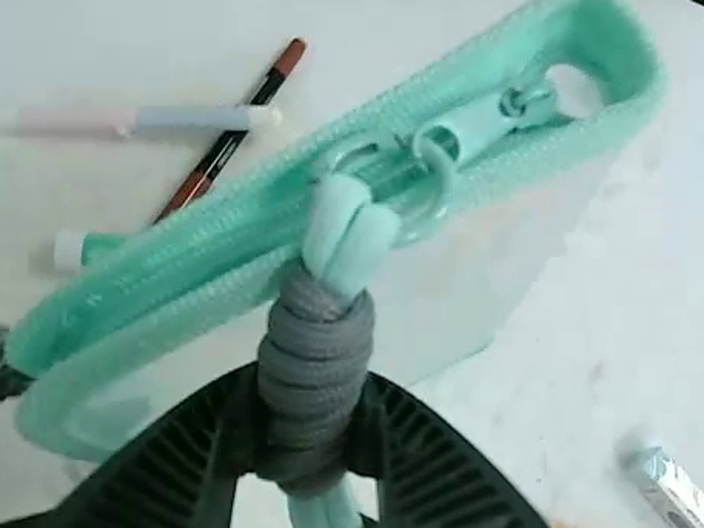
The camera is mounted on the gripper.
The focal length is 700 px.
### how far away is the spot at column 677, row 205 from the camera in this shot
0.377 m

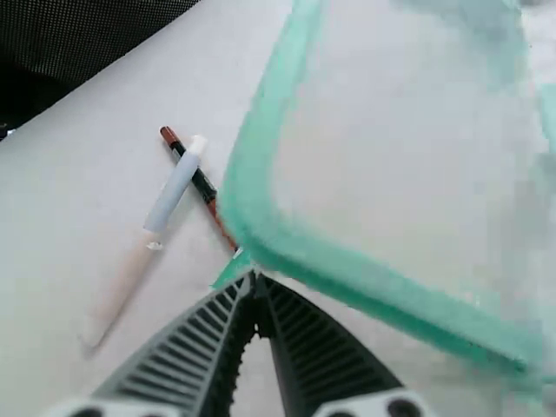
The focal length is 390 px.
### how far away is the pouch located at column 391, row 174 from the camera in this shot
0.213 m

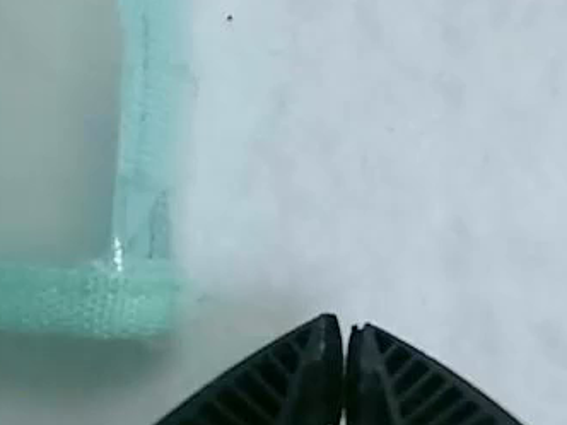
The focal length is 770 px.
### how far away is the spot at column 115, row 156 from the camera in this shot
0.174 m

